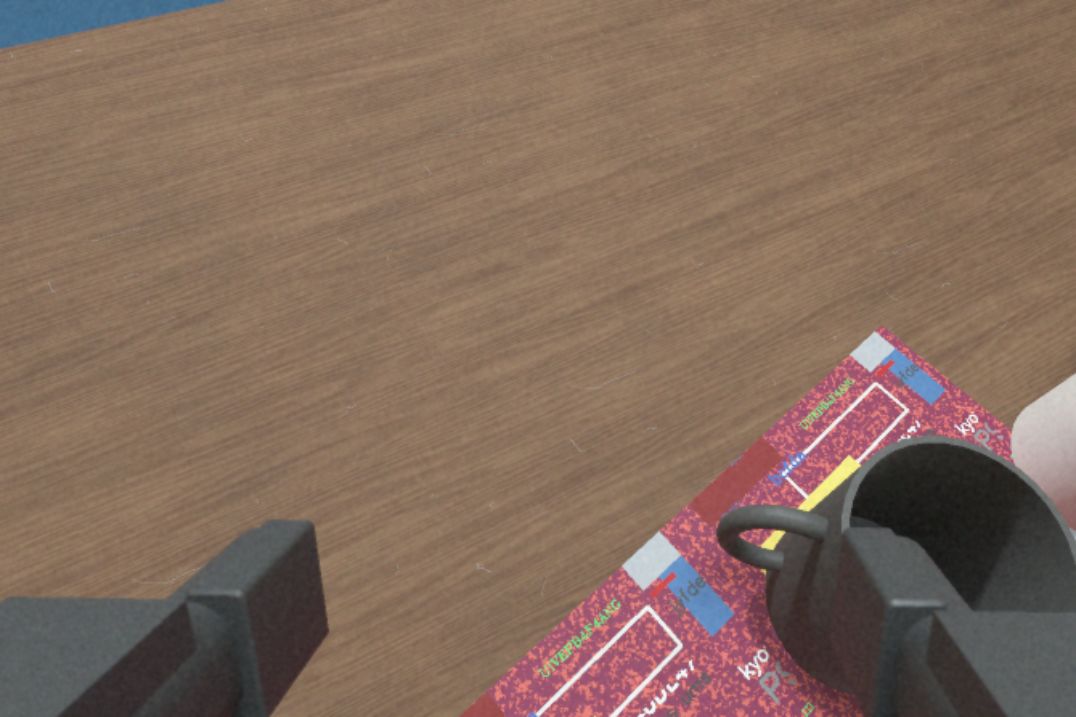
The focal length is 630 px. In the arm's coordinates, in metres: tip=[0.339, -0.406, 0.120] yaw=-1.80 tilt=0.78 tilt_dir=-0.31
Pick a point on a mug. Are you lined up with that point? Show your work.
Mug: pixel (927, 505)
Going straight down, the gripper lands at: (576, 666)
Offset right in the image ≈ 0.162 m
Offset up in the image ≈ 0.068 m
Image right, in the arm's axes = (cos(yaw), sin(yaw)) = (cos(-1.80), sin(-1.80)) = (-0.227, -0.974)
Image up, in the arm's axes = (-sin(yaw), cos(yaw)) = (0.974, -0.227)
Move = offset right × image right + offset up × image up = 0.162 × (-0.227, -0.974) + 0.068 × (0.974, -0.227) = (0.029, -0.173) m
Goal = tip + move = (0.339, -0.406) + (0.029, -0.173) = (0.368, -0.579) m
Length of the move = √(0.029² + (-0.173)²) = 0.175 m
Lined up (within 0.02 m)? 0.175 ≥ 0.02, so no
